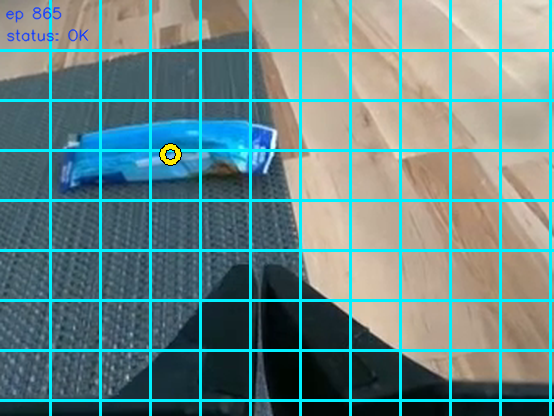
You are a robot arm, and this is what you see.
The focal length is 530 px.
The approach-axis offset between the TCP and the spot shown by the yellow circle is 7.7 inches.
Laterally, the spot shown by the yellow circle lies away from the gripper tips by 1.2 inches to the left.
